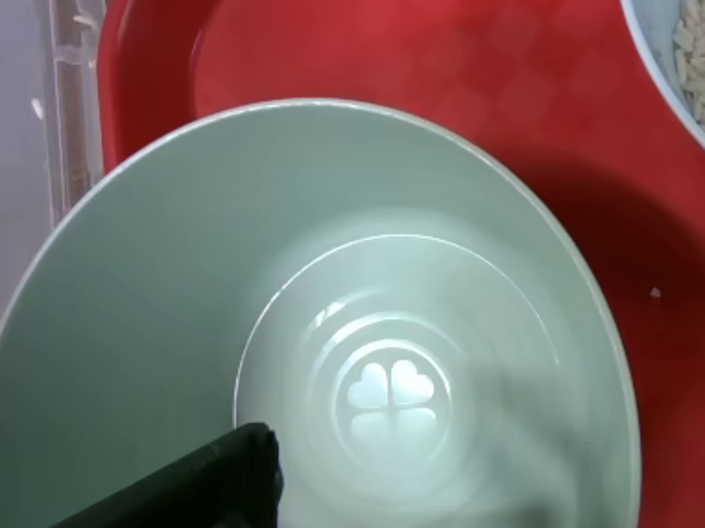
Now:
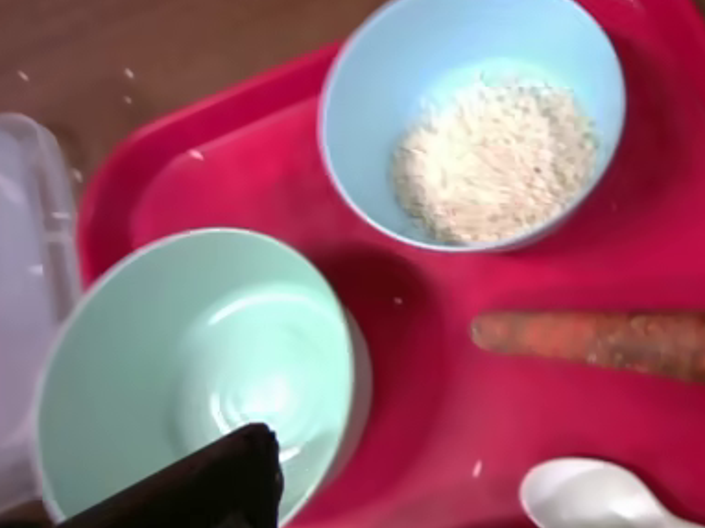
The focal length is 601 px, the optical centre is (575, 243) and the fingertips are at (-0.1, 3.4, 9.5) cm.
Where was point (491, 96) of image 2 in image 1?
out of view
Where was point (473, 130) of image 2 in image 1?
out of view
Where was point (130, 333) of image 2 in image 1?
[166, 270]
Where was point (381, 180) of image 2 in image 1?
[667, 52]
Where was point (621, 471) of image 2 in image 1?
out of view
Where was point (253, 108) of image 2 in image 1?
out of view
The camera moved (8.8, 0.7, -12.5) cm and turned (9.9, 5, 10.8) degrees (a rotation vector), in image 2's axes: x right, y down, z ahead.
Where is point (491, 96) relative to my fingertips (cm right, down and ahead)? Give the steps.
Same point in image 1: out of view, so can't triangulate
Estimated depth ~ 27.3 cm
Right of the camera = (x - centre x) * depth / focal length = (491 - 575) * 27.3 / 601 = -3.8 cm
Down from the camera = (y - centre y) * depth / focal length = (96 - 243) * 27.3 / 601 = -6.7 cm
Offset = (right, down, depth) - fingertips = (-3.8, -6.7, 27.3) - (-0.1, 3.4, 9.5) = (-3.7, -10.1, 17.8) cm
Between the fingers? no
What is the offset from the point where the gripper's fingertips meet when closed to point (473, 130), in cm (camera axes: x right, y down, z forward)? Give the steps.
Same point in image 1: out of view, so can't triangulate
Estimated depth ~ 26.7 cm
Right of the camera = (x - centre x) * depth / focal length = (473 - 575) * 26.7 / 601 = -4.5 cm
Down from the camera = (y - centre y) * depth / focal length = (130 - 243) * 26.7 / 601 = -5.0 cm
Offset = (right, down, depth) - fingertips = (-4.5, -5.0, 26.7) - (-0.1, 3.4, 9.5) = (-4.4, -8.4, 17.2) cm
Between the fingers? no
